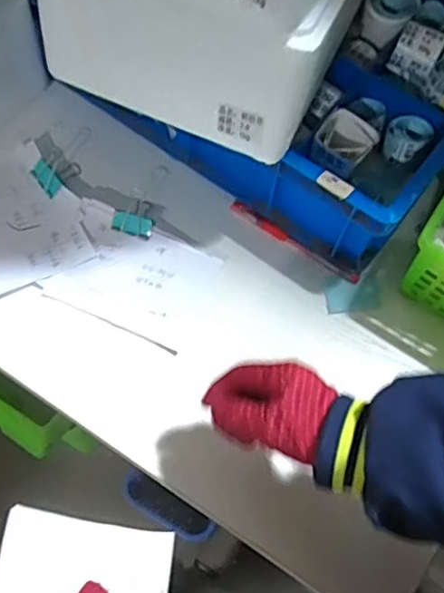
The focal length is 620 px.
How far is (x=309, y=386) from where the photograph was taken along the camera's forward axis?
0.431m

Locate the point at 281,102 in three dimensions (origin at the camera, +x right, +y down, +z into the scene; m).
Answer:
(0.043, -0.144, 0.493)

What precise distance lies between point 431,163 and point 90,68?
1.016 feet

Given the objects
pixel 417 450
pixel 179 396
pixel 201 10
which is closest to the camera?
pixel 417 450

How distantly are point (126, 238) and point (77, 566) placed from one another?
34.5 centimetres

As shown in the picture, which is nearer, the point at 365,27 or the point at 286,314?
the point at 286,314

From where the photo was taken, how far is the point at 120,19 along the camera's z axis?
485mm

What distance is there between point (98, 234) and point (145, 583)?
0.361 meters

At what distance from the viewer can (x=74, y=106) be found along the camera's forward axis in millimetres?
691

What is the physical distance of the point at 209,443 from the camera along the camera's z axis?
547 mm

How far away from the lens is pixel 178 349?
23.11 inches

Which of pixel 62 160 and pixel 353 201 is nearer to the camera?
pixel 353 201

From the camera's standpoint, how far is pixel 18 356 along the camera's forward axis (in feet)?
1.859

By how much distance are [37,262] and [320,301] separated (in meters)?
0.283

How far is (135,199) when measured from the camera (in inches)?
25.66

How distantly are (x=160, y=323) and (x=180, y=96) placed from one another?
203 millimetres

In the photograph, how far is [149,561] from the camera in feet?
1.228

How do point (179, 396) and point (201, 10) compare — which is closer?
point (201, 10)

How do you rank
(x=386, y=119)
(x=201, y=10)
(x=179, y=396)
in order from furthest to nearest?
(x=386, y=119), (x=179, y=396), (x=201, y=10)

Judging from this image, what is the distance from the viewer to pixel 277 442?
419 mm

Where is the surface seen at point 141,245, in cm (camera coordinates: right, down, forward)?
(-8.2, -4.9, 62.3)

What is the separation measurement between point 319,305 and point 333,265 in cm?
4.6

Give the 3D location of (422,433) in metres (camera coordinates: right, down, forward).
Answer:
(0.118, 0.083, 0.371)
